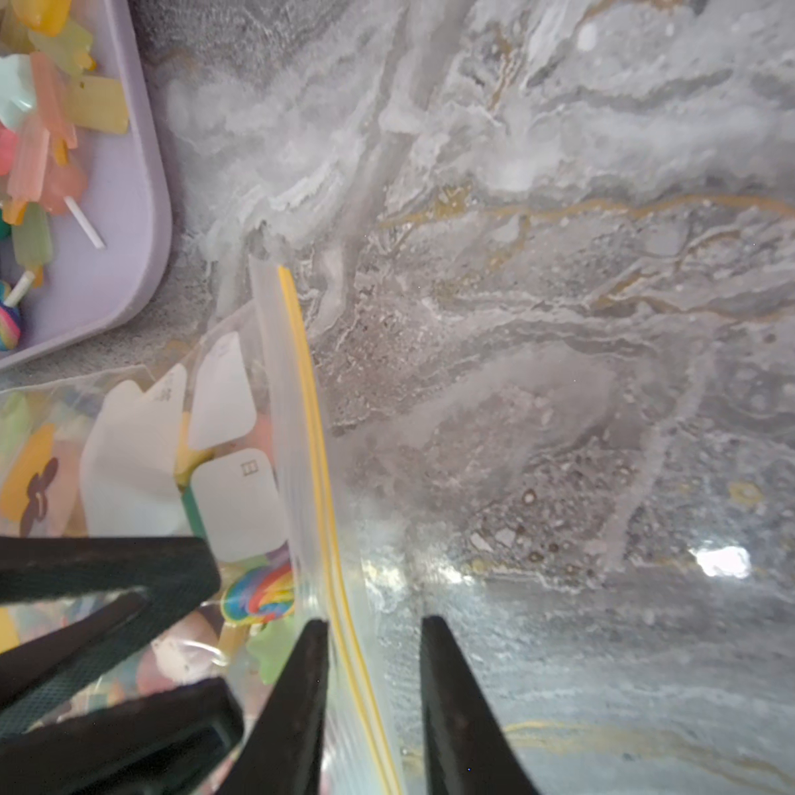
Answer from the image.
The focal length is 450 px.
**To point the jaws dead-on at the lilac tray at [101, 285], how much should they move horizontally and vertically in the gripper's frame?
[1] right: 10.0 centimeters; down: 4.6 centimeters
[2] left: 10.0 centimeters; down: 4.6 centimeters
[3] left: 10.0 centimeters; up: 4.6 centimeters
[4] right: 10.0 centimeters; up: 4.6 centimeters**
[3]

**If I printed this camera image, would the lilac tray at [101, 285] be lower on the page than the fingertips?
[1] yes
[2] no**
[2]

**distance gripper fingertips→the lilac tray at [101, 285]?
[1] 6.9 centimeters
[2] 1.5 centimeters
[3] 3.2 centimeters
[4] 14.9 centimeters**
[4]

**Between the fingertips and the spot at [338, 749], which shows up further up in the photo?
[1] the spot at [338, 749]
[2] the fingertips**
[2]

